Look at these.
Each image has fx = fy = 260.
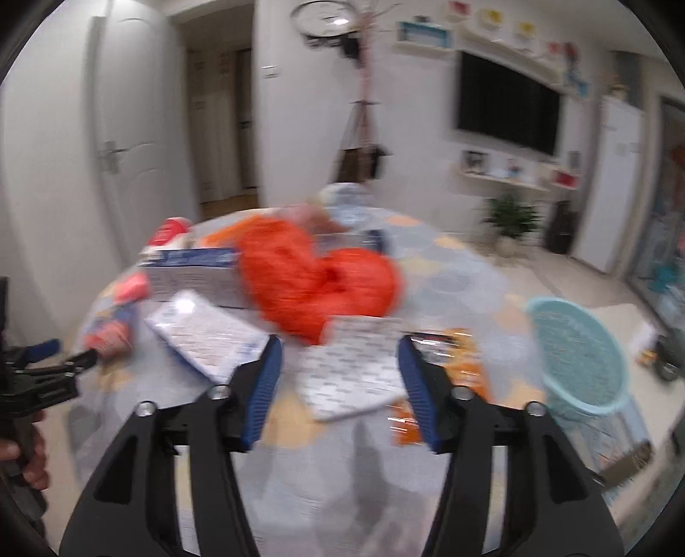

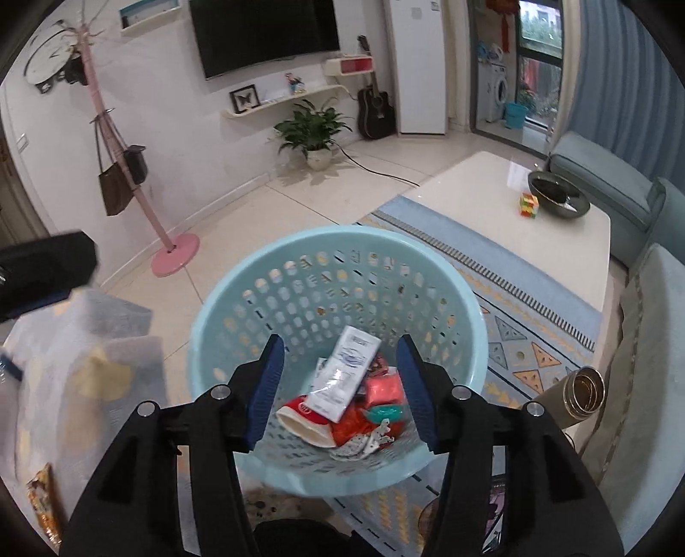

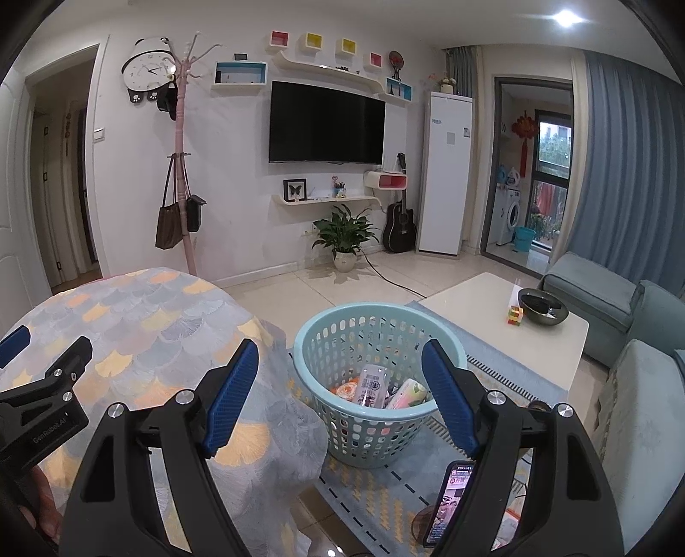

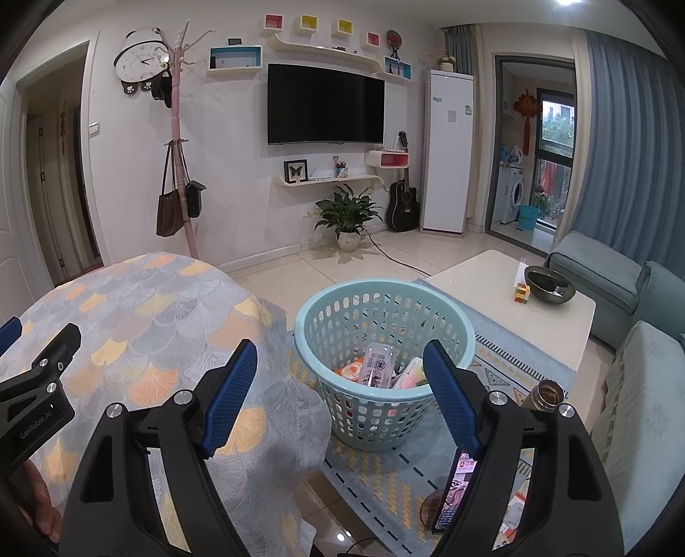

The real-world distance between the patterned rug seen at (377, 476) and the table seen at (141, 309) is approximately 0.47m.
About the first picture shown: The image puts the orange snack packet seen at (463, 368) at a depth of 0.20m.
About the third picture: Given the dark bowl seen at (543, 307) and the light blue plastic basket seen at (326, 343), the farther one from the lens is the dark bowl.
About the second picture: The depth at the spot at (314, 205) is 1.53m.
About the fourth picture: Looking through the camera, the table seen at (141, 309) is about 0.26m away.
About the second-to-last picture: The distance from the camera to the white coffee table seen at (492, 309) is 0.97m.
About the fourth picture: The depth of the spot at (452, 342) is 0.40m.
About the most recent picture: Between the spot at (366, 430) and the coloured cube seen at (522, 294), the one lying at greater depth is the coloured cube seen at (522, 294).
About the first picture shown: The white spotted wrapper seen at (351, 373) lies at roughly 0.20m from the camera.
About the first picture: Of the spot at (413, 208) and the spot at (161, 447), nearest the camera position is the spot at (161, 447).
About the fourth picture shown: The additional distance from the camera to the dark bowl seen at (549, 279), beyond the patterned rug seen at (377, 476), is 0.52m.
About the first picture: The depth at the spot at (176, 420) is 0.06m.
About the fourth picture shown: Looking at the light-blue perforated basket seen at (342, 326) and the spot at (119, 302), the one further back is the light-blue perforated basket seen at (342, 326).
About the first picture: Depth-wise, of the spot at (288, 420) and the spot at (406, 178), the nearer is the spot at (288, 420).
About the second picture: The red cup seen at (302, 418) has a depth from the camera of 0.32m.
